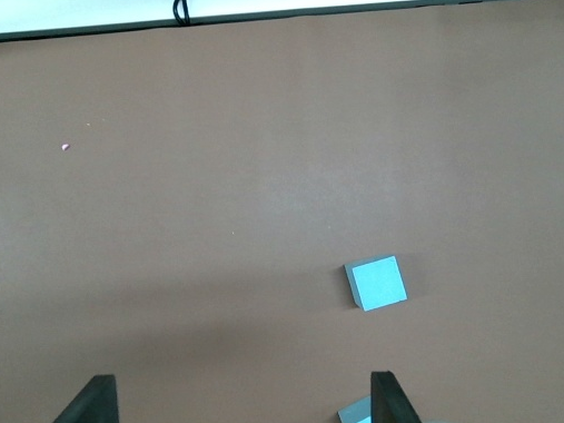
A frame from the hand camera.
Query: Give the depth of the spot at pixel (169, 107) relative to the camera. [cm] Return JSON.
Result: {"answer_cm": 62.1}
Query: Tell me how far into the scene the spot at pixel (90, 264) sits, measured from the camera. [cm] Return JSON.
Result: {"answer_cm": 60.5}
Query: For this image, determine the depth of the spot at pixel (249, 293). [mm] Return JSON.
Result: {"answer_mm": 609}
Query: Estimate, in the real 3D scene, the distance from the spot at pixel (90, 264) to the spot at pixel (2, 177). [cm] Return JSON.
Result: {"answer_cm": 17.9}
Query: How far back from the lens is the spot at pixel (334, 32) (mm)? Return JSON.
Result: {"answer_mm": 635}
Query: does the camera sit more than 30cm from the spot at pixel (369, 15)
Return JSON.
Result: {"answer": true}
